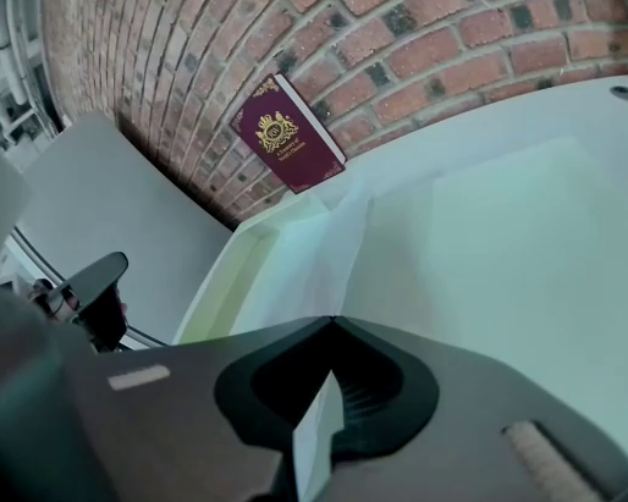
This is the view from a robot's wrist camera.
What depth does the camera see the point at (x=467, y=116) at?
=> approximately 17.4 centimetres
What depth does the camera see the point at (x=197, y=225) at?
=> approximately 63.1 centimetres
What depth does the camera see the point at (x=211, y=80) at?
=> approximately 27.1 centimetres
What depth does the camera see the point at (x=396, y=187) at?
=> approximately 21.5 centimetres
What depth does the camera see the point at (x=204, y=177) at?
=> approximately 59.1 centimetres
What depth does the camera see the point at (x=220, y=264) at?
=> approximately 33.2 centimetres
